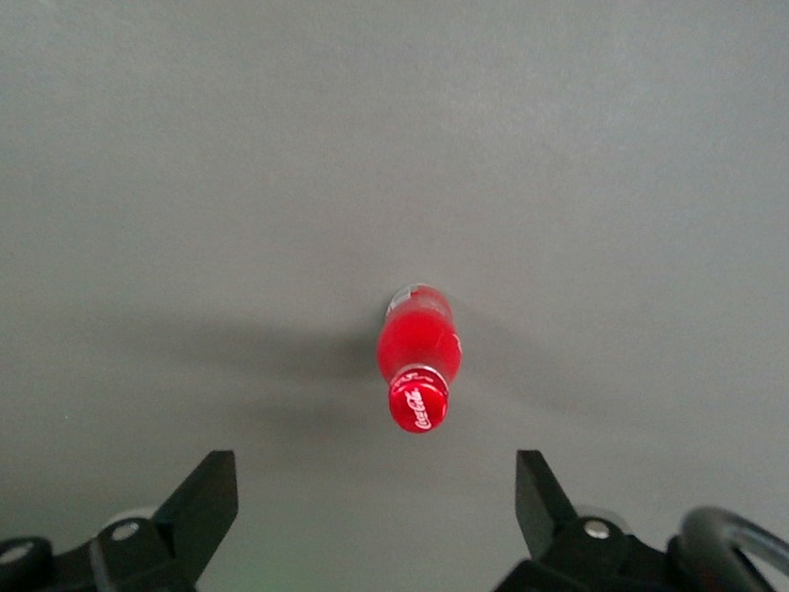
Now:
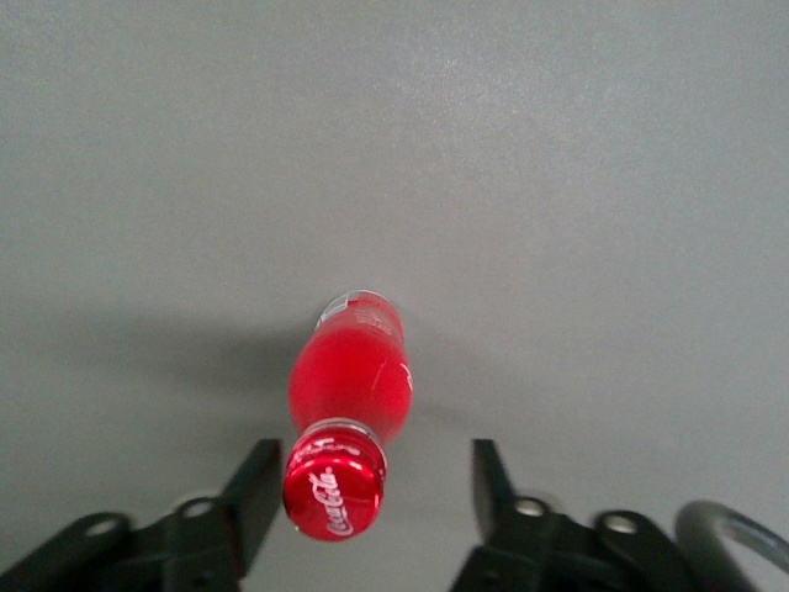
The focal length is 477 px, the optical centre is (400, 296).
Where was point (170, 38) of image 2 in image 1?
[269, 101]
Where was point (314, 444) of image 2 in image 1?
[406, 376]
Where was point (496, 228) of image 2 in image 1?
[521, 231]
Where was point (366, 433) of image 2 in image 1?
[435, 372]
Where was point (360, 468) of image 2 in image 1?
[434, 389]
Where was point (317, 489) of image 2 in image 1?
[410, 400]
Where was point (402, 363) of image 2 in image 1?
[454, 333]
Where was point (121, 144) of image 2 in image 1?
[234, 182]
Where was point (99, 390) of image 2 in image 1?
[221, 366]
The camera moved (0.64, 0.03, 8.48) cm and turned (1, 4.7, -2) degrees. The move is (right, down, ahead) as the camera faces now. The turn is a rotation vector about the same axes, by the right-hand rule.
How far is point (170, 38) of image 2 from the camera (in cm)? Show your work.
Same point in image 1: (269, 101)
Lens distortion: small
With the camera's turn undone = (269, 101) rotated by (-1, -4.7, 2) degrees = (234, 101)
Disparity in x = 234 - 170 = 64 px
Pixels from centre = 234 - 400 = -166 px
Depth = (focal length * move right - pixels from centre * move ahead) / disparity = (477 * 0.64 - (-166) * 8.48) / 64 = (305.28 - (-1407.68)) / 64 = 1712.96 / 64 = 26.8 cm
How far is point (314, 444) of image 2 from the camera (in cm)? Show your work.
Same point in image 1: (406, 376)
Lens distortion: small
With the camera's turn undone = (406, 376) rotated by (-1, -4.7, 2) degrees = (364, 384)
Disparity in y = 384 - 444 = -60 px
Pixels from centre = 384 - 296 = 88 px
Depth = (focal length * move down - pixels from centre * move ahead) / disparity = (477 * 0.03 - 88 * 8.48) / (-60) = (14.31 - 746.24) / (-60) = -731.93 / (-60) = 12.2 cm
